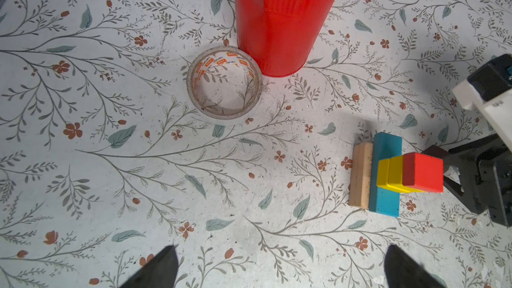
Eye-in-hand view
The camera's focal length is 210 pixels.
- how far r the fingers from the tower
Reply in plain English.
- 7.0 inches away.
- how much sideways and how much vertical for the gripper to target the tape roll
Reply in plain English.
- 2.8 inches left and 0.9 inches up should do it.
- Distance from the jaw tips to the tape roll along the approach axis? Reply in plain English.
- 8.6 inches from the fingertips.
